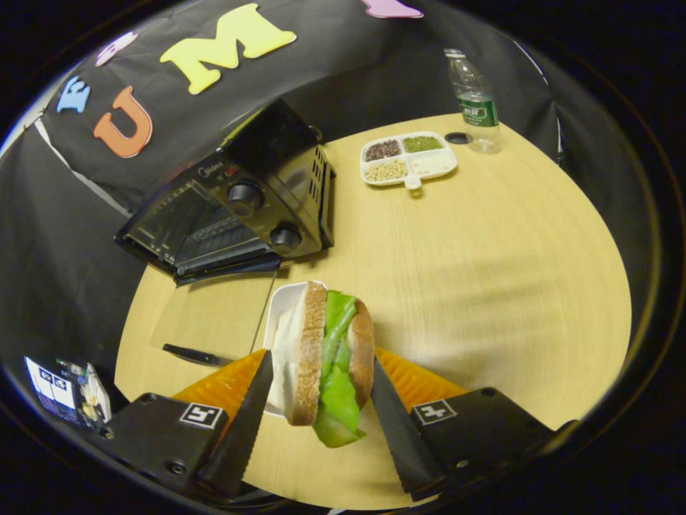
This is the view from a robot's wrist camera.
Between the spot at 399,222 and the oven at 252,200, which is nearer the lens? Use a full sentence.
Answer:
Weighing the oven at 252,200 against the spot at 399,222 for camera distance, the nearer is the oven at 252,200.
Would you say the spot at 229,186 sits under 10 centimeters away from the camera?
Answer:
no
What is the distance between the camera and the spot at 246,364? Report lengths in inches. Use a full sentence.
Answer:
From the lens, the spot at 246,364 is about 4.4 inches away.
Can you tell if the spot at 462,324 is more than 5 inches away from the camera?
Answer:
yes
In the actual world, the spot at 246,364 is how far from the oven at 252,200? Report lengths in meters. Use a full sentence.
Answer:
As the crow flies, the spot at 246,364 to the oven at 252,200 is 0.158 meters.
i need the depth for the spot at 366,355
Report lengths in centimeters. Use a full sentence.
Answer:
The camera sees the spot at 366,355 at a depth of 11.5 centimeters.
